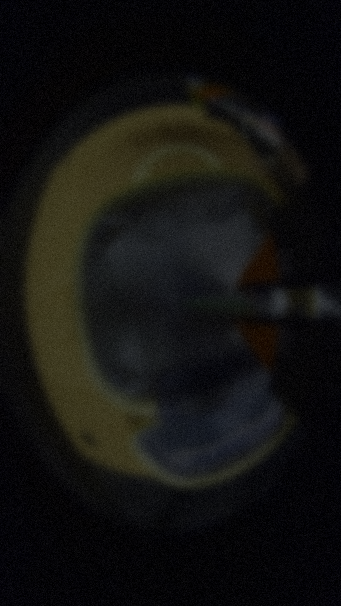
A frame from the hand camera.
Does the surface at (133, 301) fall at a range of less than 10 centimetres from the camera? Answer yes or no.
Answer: No
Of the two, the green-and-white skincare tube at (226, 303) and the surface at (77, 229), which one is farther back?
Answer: The surface at (77, 229)
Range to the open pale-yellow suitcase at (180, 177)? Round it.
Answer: 12 centimetres
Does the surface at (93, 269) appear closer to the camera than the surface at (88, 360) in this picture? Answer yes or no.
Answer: No
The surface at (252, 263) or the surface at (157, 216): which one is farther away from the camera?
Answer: The surface at (157, 216)
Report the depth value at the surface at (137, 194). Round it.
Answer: 13 centimetres
